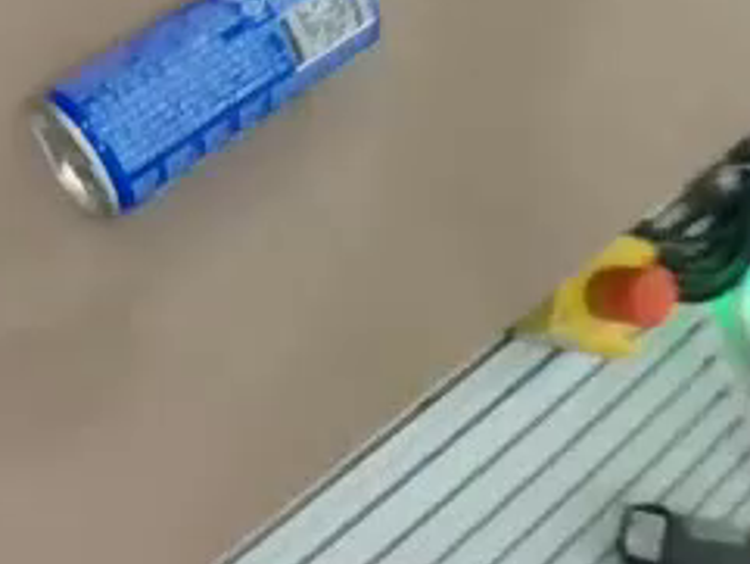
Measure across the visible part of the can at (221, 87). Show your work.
True span ≈ 5.0 cm
Endpoints: (171, 14), (249, 127)
Span in the image = √((249 - 171)² + (127 - 14)²) = 137 px
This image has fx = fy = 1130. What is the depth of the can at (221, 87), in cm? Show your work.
Distance from the camera = focal length · true span / span in the image = 1130 · 5.0 / 137 = 41.2 cm
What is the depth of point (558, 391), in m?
0.74
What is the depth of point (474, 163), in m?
0.52
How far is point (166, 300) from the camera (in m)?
0.43
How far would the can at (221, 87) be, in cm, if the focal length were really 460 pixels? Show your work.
Distance from the camera = focal length · true span / span in the image = 460 · 5.0 / 137 = 16.8 cm
